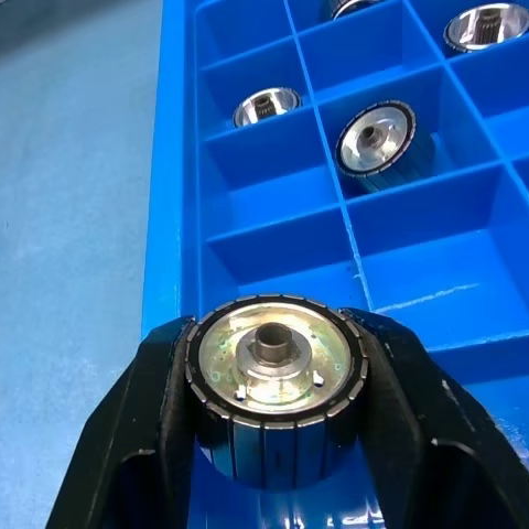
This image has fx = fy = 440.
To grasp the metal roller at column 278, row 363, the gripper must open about 1.2 in.
